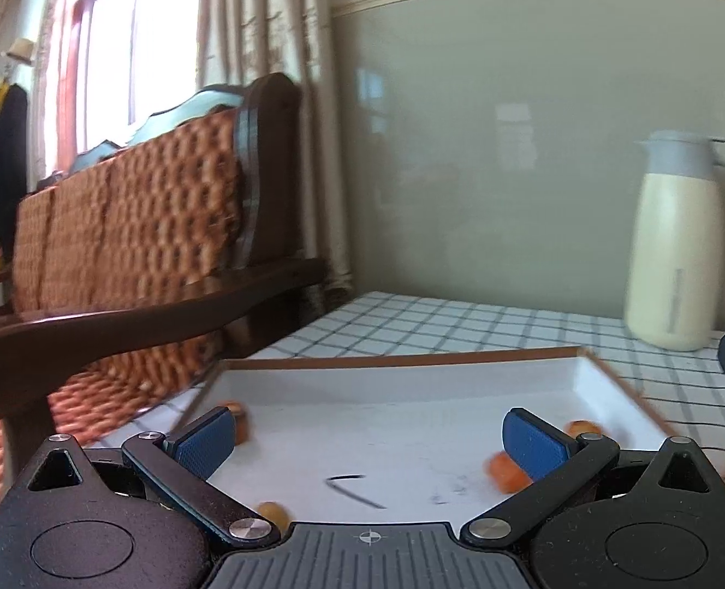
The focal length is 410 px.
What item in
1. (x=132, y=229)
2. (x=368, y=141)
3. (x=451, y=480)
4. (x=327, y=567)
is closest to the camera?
(x=327, y=567)

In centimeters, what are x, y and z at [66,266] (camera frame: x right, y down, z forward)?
(-84.4, -9.0, 94.2)

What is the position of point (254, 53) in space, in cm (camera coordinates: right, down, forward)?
(-20.6, -46.1, 66.2)

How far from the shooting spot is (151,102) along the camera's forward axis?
44.04 inches

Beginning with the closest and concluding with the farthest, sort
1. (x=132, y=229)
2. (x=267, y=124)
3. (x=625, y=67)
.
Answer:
(x=625, y=67) < (x=267, y=124) < (x=132, y=229)

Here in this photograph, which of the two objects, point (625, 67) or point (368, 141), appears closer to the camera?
point (625, 67)

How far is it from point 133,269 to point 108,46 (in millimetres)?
1265

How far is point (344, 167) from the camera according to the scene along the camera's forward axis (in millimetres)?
722

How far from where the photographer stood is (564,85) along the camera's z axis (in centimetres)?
50.6

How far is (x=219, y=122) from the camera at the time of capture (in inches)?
24.77

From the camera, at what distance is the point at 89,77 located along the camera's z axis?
4.421ft

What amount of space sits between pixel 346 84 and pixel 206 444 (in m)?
0.713

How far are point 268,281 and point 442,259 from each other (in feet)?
0.948

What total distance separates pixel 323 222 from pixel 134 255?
39.5 cm

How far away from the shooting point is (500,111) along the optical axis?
0.567 meters

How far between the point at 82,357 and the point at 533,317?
1.833 feet

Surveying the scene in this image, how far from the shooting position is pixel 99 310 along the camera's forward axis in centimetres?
35.3

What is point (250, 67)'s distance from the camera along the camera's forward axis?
2.211ft

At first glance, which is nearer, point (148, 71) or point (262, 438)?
point (262, 438)

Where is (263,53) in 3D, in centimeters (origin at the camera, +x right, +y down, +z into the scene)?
(-18.8, -45.8, 66.4)

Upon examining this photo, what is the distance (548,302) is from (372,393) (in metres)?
0.387

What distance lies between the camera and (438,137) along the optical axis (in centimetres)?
62.8
